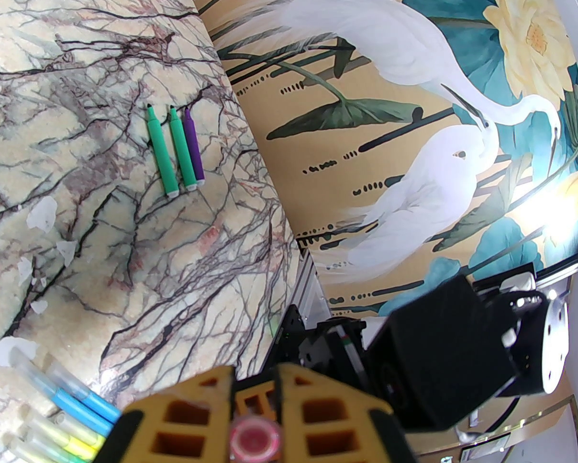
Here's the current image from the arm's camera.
A straight line from the surface at (x=95, y=253) to the purple marker near (x=194, y=146) would be 22.1 cm long.
The picture puts the purple marker near (x=194, y=146) at a depth of 41.1 cm.
From where the picture was taken, the surface at (x=455, y=159) is about 64.9 cm away.
Measured in 3D, the distance from the surface at (x=333, y=172) to the surface at (x=288, y=4) is 40.5 cm.
Comparing the surface at (x=389, y=322) and the surface at (x=333, y=172), the smaller distance from the camera belongs to the surface at (x=389, y=322).
The estimated distance from the surface at (x=427, y=202) to the surface at (x=455, y=159) is 12.4 cm.
The 3D distance between the surface at (x=189, y=352) and the surface at (x=389, y=322) comes to 29.8 cm.
